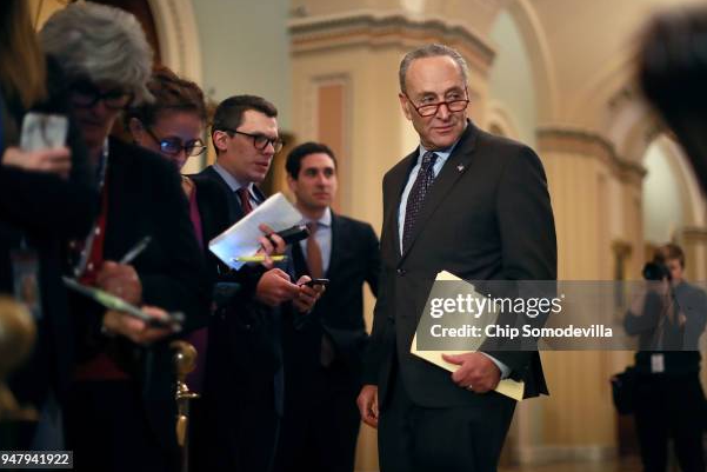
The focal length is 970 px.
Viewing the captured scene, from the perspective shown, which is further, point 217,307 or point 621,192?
point 621,192

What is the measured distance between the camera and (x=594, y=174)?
41.6 ft

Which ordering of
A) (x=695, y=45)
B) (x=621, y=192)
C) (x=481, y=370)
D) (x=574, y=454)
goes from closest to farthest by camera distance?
(x=695, y=45)
(x=481, y=370)
(x=574, y=454)
(x=621, y=192)

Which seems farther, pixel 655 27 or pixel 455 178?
pixel 455 178

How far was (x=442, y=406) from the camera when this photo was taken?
2.86 m

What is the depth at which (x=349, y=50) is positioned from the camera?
306 inches

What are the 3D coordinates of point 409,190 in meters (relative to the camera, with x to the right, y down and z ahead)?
(0.19, -0.15, 3.22)

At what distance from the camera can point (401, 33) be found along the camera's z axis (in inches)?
302

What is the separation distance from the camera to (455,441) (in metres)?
2.82

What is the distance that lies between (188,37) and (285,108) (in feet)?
4.26

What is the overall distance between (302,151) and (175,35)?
2.20m

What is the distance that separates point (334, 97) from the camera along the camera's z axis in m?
7.81

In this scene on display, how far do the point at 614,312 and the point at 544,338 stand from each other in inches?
29.5

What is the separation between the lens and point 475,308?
285 centimetres

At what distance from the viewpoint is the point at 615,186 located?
1435 centimetres

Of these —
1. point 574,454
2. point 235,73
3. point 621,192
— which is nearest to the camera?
point 235,73

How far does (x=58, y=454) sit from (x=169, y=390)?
33 centimetres

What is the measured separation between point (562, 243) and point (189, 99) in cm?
977

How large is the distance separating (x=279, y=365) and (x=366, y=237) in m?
1.61

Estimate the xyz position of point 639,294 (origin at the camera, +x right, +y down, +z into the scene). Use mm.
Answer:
(1876, 386, 6386)

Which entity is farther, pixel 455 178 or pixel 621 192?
pixel 621 192

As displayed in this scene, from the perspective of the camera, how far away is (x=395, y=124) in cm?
759

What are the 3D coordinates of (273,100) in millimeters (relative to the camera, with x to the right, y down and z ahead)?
(-636, -1076, 7733)
